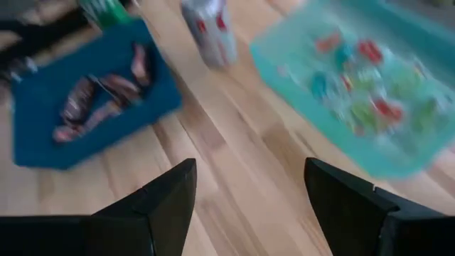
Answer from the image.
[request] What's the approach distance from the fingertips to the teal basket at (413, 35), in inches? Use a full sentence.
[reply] The forward distance from the fingertips along the tool axis to the teal basket at (413, 35) is 10 in.
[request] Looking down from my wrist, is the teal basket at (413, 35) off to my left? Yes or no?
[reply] No.
